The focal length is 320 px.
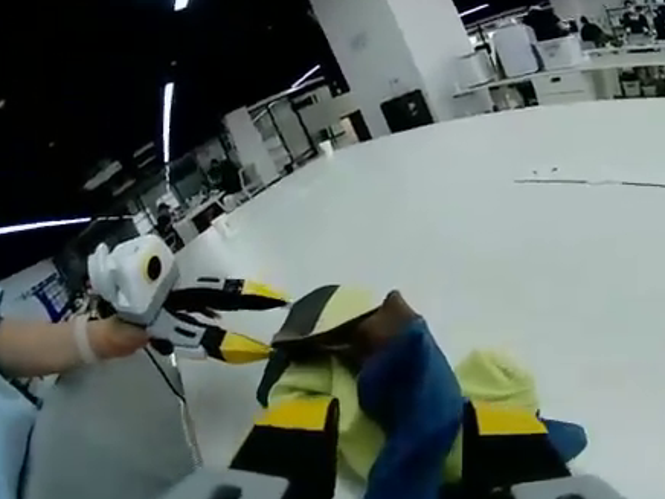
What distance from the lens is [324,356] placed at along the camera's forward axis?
0.740 ft

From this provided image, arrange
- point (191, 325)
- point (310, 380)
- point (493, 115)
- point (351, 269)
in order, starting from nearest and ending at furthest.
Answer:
point (310, 380), point (191, 325), point (351, 269), point (493, 115)

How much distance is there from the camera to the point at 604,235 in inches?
9.35

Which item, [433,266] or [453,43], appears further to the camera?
[453,43]

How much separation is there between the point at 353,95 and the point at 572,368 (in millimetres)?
3423

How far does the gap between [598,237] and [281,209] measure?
0.927 metres

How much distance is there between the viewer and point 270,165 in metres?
6.036

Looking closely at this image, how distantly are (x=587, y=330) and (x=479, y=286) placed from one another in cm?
12.1

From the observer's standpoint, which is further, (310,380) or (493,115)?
(493,115)

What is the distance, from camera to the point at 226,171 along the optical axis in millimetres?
5005

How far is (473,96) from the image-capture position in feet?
8.040

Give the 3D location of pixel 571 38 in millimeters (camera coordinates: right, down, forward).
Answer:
(1548, -1503, 1400)

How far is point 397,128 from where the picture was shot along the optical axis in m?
2.637

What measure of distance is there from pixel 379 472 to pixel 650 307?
22.5 centimetres

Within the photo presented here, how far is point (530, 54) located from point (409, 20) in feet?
3.747

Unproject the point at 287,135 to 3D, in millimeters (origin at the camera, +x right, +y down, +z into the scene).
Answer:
(-955, -2246, 6081)

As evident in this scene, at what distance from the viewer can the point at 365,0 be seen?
2.287 m

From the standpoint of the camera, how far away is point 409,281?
0.353 m

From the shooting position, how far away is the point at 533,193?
38.2 centimetres

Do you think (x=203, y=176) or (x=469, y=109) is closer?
(x=469, y=109)

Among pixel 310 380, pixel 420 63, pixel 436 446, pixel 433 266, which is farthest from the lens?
pixel 420 63

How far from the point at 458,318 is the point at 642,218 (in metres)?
0.236

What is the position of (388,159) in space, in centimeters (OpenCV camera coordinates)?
(16.9, -28.4, 97.3)
